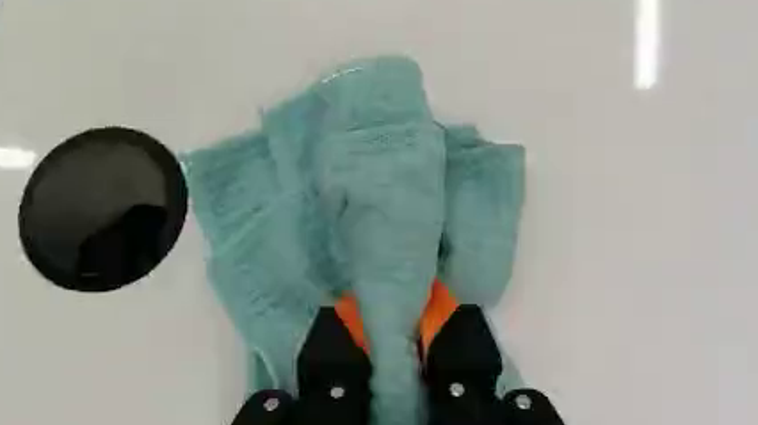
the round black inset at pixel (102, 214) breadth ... 9.0 centimetres.
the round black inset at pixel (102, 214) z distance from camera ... 22.5 centimetres.
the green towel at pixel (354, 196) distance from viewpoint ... 15.0 centimetres.
